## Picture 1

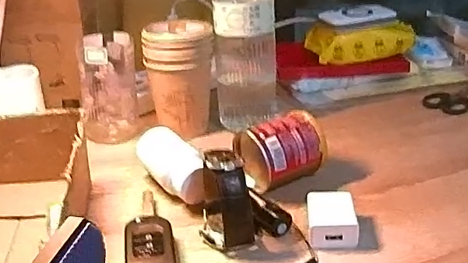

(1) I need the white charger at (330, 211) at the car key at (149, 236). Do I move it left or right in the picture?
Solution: left
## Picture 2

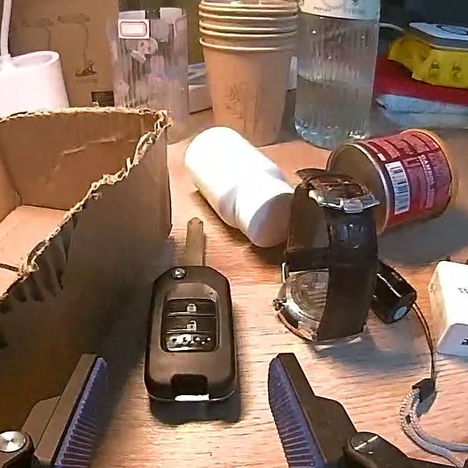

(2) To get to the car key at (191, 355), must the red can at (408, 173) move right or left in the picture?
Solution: left
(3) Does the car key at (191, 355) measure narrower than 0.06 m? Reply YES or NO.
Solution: YES
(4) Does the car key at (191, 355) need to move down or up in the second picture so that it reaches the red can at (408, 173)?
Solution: up
